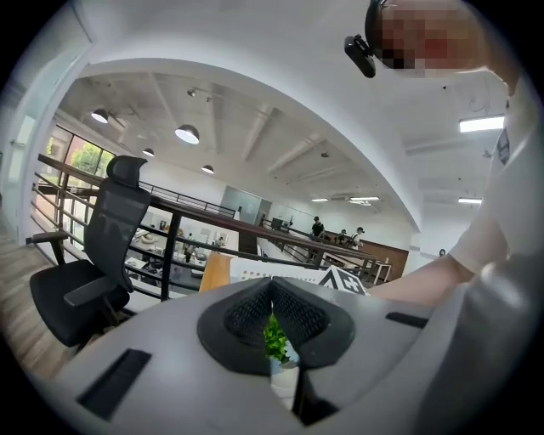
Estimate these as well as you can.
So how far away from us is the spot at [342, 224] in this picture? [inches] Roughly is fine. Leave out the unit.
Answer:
218
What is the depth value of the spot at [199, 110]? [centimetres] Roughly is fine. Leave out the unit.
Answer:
297
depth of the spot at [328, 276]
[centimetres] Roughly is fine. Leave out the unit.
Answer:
20
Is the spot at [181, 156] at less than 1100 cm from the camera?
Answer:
Yes
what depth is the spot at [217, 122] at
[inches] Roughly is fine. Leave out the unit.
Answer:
143
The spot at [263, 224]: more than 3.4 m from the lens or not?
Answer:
Yes
